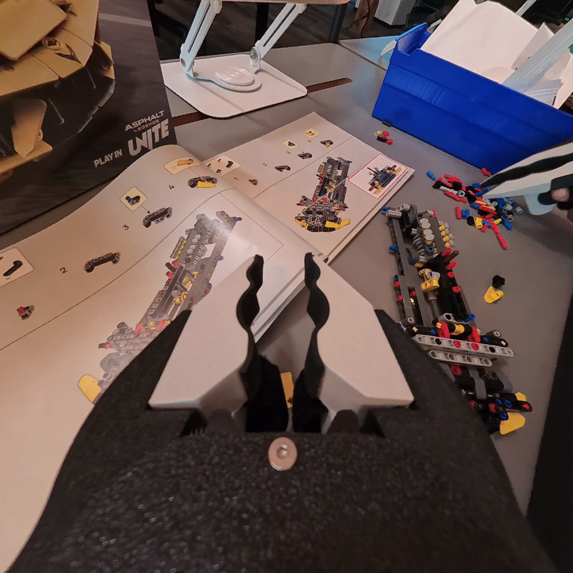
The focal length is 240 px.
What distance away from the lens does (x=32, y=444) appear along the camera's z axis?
136 millimetres

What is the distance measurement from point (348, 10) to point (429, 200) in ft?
18.056

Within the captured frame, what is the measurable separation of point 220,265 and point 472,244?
313 millimetres

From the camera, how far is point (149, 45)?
0.700 ft

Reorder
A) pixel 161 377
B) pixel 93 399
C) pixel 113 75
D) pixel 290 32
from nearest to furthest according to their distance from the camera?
pixel 161 377 < pixel 93 399 < pixel 113 75 < pixel 290 32

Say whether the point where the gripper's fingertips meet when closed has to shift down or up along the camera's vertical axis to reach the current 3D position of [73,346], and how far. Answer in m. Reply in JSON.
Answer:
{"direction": "down", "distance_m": 0.055}

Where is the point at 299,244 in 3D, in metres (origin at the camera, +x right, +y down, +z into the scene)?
(0.011, -0.035, 0.205)

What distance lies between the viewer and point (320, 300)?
0.335ft

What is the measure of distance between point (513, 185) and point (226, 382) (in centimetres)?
42.4

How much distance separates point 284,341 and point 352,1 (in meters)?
6.297

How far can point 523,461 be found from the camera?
18.2cm

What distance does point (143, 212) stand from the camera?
0.209m

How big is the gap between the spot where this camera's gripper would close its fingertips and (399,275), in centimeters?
14.5

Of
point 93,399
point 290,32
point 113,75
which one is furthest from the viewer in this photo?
point 290,32

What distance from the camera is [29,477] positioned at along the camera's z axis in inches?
5.08

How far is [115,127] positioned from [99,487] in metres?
0.285

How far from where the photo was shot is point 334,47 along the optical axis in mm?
611

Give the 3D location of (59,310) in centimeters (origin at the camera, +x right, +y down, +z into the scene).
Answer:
(-16.4, 1.7, 17.4)

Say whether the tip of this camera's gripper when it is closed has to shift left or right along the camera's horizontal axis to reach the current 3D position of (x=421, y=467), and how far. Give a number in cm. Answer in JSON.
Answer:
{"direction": "right", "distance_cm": 2.7}

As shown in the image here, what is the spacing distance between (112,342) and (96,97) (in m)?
0.202

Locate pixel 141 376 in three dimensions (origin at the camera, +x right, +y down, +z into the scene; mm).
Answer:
(-42, 26, 69)

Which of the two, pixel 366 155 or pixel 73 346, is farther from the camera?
pixel 366 155

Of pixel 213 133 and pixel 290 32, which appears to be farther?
pixel 290 32

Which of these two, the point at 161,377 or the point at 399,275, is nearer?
the point at 161,377

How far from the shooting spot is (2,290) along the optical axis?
17.3cm

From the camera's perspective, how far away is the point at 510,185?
31.3 centimetres

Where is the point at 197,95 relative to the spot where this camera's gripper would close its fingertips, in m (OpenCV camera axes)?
(-0.133, -0.270, 0.206)
